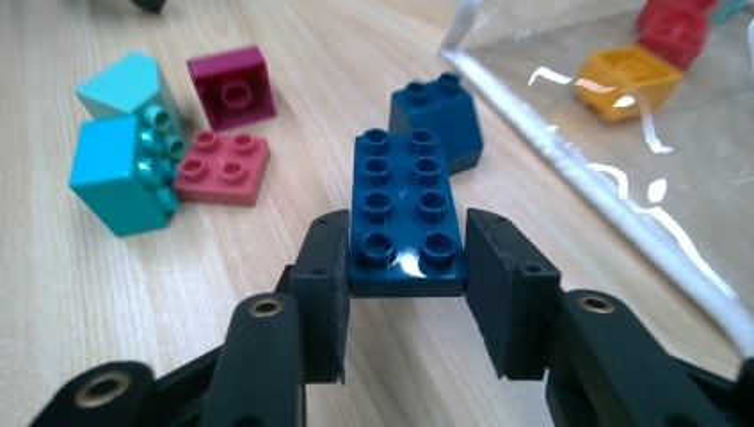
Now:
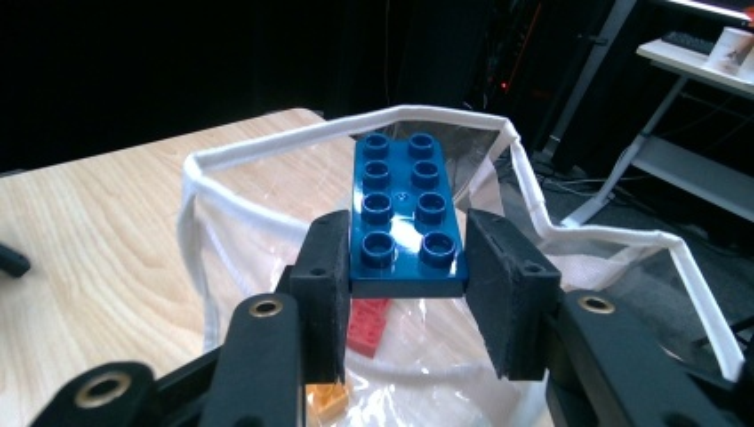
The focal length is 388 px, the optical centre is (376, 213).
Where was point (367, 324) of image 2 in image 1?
[679, 27]
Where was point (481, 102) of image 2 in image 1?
out of view
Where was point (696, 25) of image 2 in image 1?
out of view
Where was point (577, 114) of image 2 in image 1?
out of view
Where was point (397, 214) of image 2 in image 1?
moved
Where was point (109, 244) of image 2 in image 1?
out of view
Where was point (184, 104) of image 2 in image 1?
out of view
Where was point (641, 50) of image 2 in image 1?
out of view
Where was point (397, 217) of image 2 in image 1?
moved
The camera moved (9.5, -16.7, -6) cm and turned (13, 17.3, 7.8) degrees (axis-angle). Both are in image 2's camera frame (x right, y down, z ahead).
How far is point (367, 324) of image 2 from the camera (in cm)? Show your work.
Match in image 1: (679, 27)
Lens distortion: small
With the camera's turn undone = (679, 27) rotated by (-13, -17.3, -7.8) degrees = (492, 122)
Shift in y = 122 − 324 = -202 px
Pixels from centre = 122 − 213 = -91 px
Depth = (focal length × move down − pixels from centre × move ahead) / shift = (388 × (-16.7) − (-91) × (-6)) / (-202) = (-6479.6 − 546) / (-202) = -7025.6 / (-202) = 34.8 cm
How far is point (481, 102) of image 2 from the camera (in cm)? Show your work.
Match in image 1: out of view, so can't triangulate
Depth ≈ 196.7 cm
